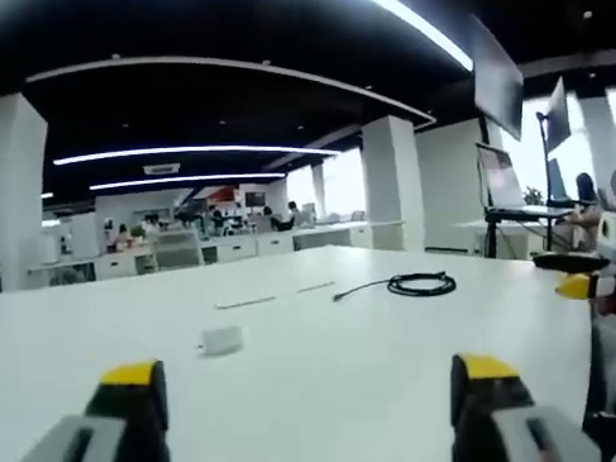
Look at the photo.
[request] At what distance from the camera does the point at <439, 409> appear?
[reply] 0.17 m
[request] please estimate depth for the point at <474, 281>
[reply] 0.51 m
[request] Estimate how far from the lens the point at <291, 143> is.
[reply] 5.52 m
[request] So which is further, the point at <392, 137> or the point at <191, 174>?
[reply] the point at <191, 174>
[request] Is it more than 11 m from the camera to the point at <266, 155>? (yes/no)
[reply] no
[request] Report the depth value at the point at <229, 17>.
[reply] 1.77 m
